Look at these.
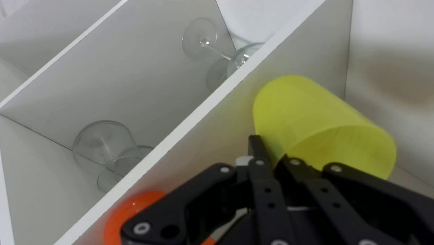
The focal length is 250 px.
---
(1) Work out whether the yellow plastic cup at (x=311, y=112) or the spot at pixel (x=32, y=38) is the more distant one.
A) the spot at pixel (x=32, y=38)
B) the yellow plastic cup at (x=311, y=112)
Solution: A
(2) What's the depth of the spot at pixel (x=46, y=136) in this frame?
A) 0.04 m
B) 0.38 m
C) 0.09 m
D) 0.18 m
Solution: B
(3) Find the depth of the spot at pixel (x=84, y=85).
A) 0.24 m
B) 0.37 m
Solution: B
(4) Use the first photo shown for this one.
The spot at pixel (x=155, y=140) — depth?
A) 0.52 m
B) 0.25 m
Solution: A
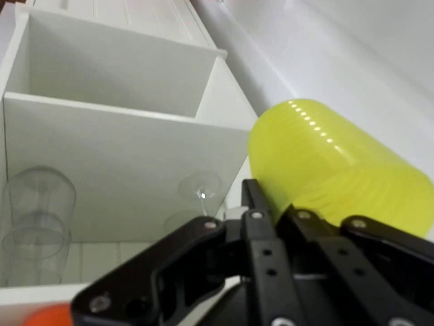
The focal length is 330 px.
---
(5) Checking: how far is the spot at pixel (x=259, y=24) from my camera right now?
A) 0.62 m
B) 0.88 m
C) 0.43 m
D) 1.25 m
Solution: B
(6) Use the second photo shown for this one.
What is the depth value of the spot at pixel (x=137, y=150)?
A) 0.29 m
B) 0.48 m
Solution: B
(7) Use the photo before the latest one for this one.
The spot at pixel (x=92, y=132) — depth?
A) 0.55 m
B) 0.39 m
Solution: B
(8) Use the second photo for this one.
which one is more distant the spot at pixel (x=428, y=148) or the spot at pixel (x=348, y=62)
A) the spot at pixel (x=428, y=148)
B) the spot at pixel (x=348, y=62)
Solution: B
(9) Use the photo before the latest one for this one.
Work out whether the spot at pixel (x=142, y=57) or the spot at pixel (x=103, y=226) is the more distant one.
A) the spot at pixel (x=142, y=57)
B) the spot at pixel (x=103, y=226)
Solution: A
